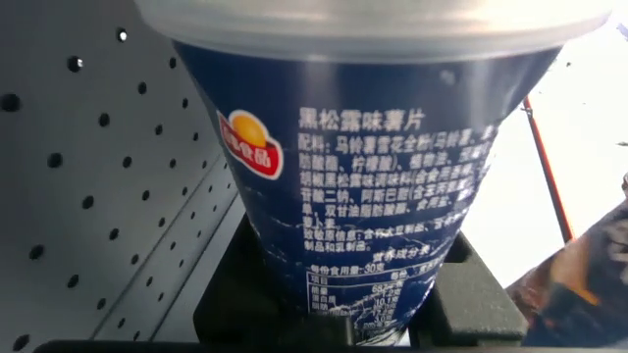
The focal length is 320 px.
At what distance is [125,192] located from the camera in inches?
5.96

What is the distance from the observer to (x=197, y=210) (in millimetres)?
227

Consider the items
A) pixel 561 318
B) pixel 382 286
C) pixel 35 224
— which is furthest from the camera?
pixel 561 318

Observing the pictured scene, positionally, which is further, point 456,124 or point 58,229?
point 58,229

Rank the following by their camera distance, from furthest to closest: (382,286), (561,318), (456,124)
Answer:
(561,318)
(382,286)
(456,124)

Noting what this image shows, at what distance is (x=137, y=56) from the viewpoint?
14.0 centimetres

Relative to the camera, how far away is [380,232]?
0.166 feet

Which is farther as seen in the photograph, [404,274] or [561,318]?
[561,318]

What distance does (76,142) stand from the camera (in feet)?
0.39

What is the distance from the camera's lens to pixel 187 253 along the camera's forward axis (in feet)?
0.74

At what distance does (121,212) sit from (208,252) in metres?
0.11

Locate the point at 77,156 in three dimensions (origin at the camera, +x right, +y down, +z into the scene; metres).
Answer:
(-0.092, -0.009, 0.121)

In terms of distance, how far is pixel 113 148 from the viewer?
13.8 cm

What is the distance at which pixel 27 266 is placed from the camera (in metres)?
0.11

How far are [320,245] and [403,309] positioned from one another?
2.9 centimetres

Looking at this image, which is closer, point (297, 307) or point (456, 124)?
point (456, 124)

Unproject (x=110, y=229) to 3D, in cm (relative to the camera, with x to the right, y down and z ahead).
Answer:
(-9.6, 2.3, 14.7)

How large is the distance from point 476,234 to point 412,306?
0.800 ft

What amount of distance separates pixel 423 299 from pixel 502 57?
5.4cm

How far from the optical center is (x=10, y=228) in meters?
0.10

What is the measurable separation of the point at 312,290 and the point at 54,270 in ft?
0.39

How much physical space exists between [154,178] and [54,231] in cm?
5.8

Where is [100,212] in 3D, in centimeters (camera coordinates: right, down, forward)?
(-9.6, 1.4, 14.0)
